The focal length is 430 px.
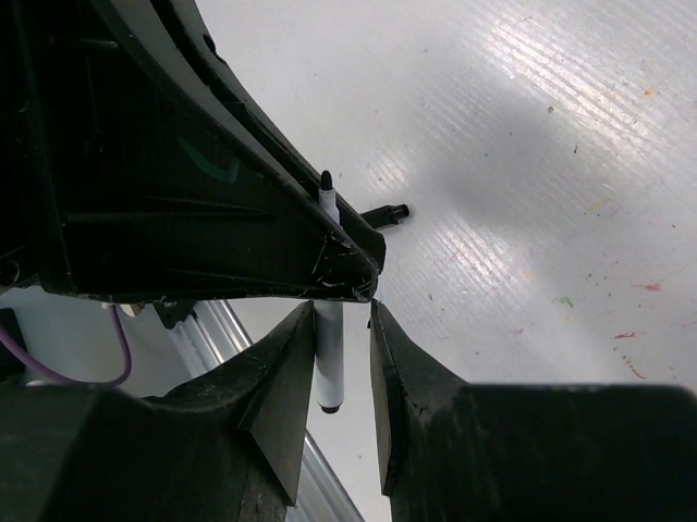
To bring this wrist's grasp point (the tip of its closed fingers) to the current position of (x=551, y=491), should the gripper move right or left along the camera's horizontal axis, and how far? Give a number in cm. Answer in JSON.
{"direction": "right", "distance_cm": 1.9}

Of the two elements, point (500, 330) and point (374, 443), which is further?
point (374, 443)

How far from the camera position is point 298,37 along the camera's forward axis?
32.5 centimetres

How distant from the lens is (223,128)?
0.100 metres

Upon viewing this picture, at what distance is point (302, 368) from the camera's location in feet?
0.389

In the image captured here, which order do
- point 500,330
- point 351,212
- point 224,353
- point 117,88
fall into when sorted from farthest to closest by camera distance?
point 224,353, point 500,330, point 351,212, point 117,88

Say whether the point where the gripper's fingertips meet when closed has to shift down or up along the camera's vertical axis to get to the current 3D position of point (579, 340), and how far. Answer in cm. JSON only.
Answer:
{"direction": "down", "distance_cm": 2.5}

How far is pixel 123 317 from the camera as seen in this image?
500 millimetres

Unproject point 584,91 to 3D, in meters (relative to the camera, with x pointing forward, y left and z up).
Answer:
(0.217, -0.116, 0.086)

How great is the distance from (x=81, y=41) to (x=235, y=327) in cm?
31.3

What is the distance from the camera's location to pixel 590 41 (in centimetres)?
21.4

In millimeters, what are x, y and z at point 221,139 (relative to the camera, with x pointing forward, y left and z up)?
(102, 32, 28)

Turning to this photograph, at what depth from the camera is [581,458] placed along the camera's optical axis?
0.031m

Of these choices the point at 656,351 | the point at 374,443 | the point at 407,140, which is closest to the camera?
the point at 656,351

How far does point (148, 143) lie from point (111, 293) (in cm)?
4.2

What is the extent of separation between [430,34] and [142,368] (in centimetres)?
44.8

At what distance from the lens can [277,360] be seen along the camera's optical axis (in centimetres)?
9.4

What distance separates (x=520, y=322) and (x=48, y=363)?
0.689 metres

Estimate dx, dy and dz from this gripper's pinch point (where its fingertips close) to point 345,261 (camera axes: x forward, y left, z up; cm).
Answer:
(-2.7, -0.2, 1.8)

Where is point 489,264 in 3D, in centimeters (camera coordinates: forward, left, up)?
(25.0, -7.7, -0.3)

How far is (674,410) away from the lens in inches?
1.31

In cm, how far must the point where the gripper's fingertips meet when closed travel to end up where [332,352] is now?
1.5

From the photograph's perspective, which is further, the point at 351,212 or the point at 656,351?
the point at 656,351

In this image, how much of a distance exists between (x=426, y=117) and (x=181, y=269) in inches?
7.69

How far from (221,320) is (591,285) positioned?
1.000 feet

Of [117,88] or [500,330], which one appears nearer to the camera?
[117,88]

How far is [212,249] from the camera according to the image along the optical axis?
120 millimetres
